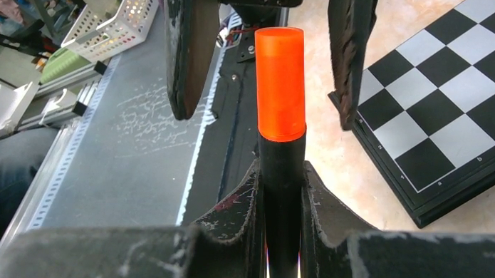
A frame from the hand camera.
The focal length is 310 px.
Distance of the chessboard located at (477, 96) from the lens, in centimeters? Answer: I'd estimate 26.1 cm.
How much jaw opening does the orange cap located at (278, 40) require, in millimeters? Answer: Something like 14 mm.
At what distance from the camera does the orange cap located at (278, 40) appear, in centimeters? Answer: About 8.5 cm from the camera.
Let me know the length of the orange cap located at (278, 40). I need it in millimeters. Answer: It measures roughly 34 mm.
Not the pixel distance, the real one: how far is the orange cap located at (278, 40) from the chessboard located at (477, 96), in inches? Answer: My estimate is 9.4 in.
